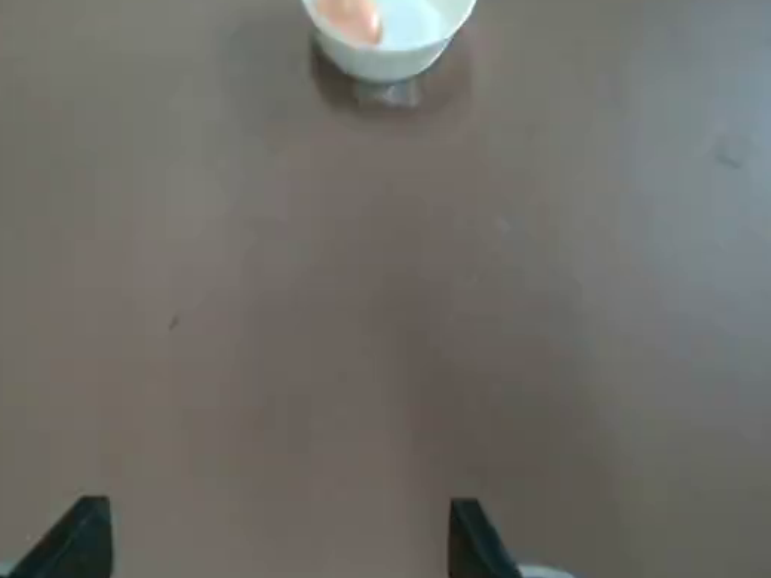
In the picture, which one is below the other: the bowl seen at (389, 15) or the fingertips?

the fingertips

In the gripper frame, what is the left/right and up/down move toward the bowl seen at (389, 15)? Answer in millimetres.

right 57 mm, then up 233 mm

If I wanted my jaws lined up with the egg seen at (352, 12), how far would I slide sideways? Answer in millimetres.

right 30 mm

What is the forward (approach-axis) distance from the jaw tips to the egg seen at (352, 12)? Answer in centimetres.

26.1 cm

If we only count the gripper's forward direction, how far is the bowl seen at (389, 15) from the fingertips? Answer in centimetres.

28.2 cm

